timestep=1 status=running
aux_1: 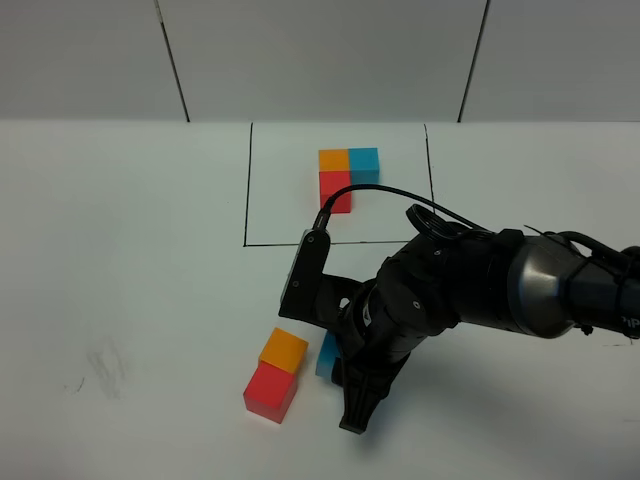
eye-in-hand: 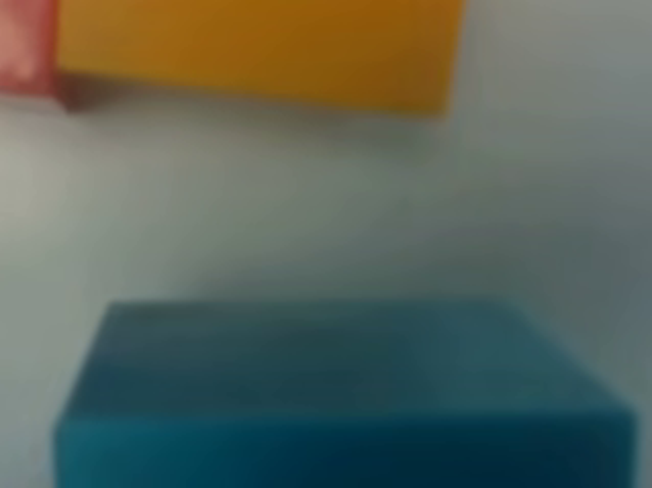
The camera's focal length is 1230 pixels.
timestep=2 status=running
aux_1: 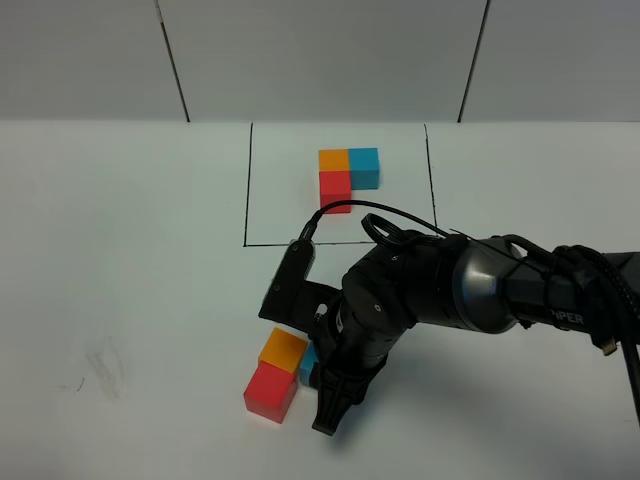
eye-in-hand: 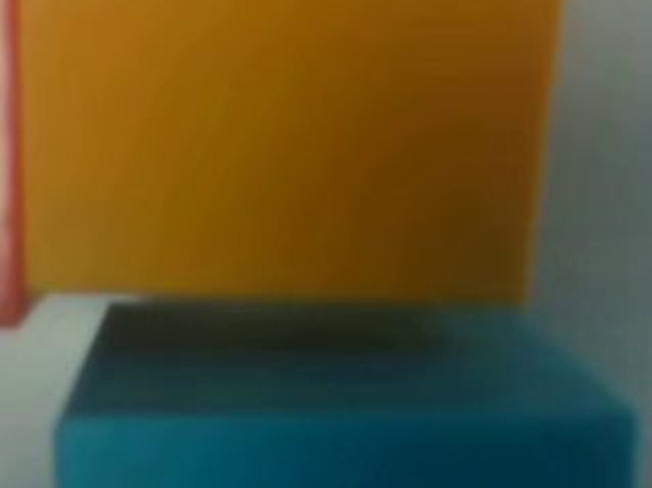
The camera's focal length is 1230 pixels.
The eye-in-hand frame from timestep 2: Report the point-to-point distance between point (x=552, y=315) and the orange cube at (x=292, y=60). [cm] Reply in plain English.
The distance separating point (x=552, y=315) and the orange cube at (x=292, y=60) is roughly 5.4 cm.

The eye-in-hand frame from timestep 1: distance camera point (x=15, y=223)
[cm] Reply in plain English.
Point (x=15, y=223) has a depth from the camera of 15.4 cm.

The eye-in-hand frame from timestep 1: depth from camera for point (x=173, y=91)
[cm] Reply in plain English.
Point (x=173, y=91) is at a depth of 15.6 cm.

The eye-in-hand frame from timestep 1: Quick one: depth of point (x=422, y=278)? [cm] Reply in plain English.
Point (x=422, y=278) has a depth from the camera of 16.2 cm.

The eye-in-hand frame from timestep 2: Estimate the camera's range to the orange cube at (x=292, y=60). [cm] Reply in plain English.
The scene depth at the orange cube at (x=292, y=60) is 9.3 cm.

